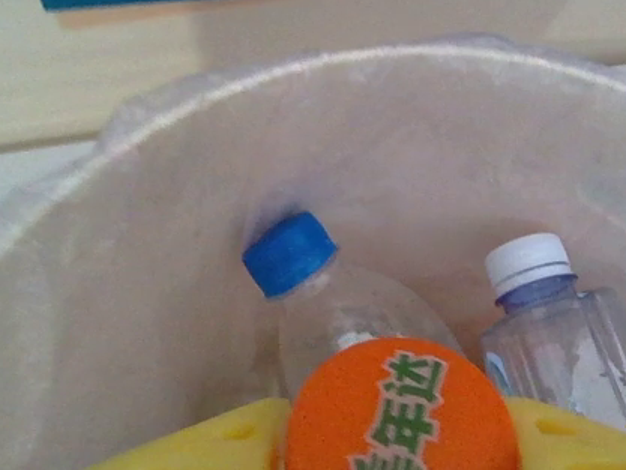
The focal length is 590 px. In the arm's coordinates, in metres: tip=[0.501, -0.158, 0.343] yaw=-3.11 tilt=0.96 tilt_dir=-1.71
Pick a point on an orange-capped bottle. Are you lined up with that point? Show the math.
Orange-capped bottle: pixel (400, 452)
Spot straight below the gripper: (395, 430)
Offset right in the image ≈ -0.003 m
Offset up in the image ≈ -0.005 m
Image right, in the arm's axes = (cos(yaw), sin(yaw)) = (cos(-3.11), sin(-3.11)) = (-1.000, -0.032)
Image up, in the arm's axes = (-sin(yaw), cos(yaw)) = (0.032, -1.000)
Move = offset right * image right + offset up * image up = -0.003 * (-1.000, -0.032) + (-0.005) * (0.032, -1.000) = (0.003, 0.005) m
Target = tip + move = (0.501, -0.158) + (0.003, 0.005) = (0.504, -0.153) m
Length of the move = sqrt(0.003^2 + 0.005^2) = 0.006 m
Lined up (within 0.02 m)? 0.006 < 0.02, so yes
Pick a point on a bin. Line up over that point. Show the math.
Bin: pixel (84, 302)
Spot straight below the gripper: (395, 430)
Offset right in the image ≈ -0.061 m
Offset up in the image ≈ 0.031 m
Image right, in the arm's axes = (cos(yaw), sin(yaw)) = (cos(-3.11), sin(-3.11)) = (-1.000, -0.032)
Image up, in the arm's axes = (-sin(yaw), cos(yaw)) = (0.032, -1.000)
Move = offset right * image right + offset up * image up = -0.061 * (-1.000, -0.032) + 0.031 * (0.032, -1.000) = (0.062, -0.029) m
Target = tip + move = (0.501, -0.158) + (0.062, -0.029) = (0.563, -0.187) m
Length of the move = sqrt(0.062^2 + (-0.029)^2) = 0.068 m
Lined up to begin with (within 0.02 m)? 0.068 >= 0.02, so no
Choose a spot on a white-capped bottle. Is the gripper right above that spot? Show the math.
White-capped bottle: pixel (565, 332)
Spot straight below the gripper: (395, 430)
Offset right in the image ≈ 0.081 m
Offset up in the image ≈ 0.045 m
Image right, in the arm's axes = (cos(yaw), sin(yaw)) = (cos(-3.11), sin(-3.11)) = (-1.000, -0.032)
Image up, in the arm's axes = (-sin(yaw), cos(yaw)) = (0.032, -1.000)
Move = offset right * image right + offset up * image up = 0.081 * (-1.000, -0.032) + 0.045 * (0.032, -1.000) = (-0.080, -0.048) m
Target = tip + move = (0.501, -0.158) + (-0.080, -0.048) = (0.421, -0.206) m
Length of the move = sqrt((-0.080)^2 + (-0.048)^2) = 0.093 m
Lined up (within 0.02 m)? 0.093 >= 0.02, so no
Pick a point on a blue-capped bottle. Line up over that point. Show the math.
Blue-capped bottle: pixel (290, 253)
Spot straight below the gripper: (395, 430)
Offset right in the image ≈ -0.014 m
Offset up in the image ≈ 0.069 m
Image right, in the arm's axes = (cos(yaw), sin(yaw)) = (cos(-3.11), sin(-3.11)) = (-1.000, -0.032)
Image up, in the arm's axes = (-sin(yaw), cos(yaw)) = (0.032, -1.000)
Move = offset right * image right + offset up * image up = -0.014 * (-1.000, -0.032) + 0.069 * (0.032, -1.000) = (0.016, -0.069) m
Target = tip + move = (0.501, -0.158) + (0.016, -0.069) = (0.517, -0.227) m
Length of the move = sqrt(0.016^2 + (-0.069)^2) = 0.071 m
Lined up to begin with (within 0.02 m)? 0.071 >= 0.02, so no
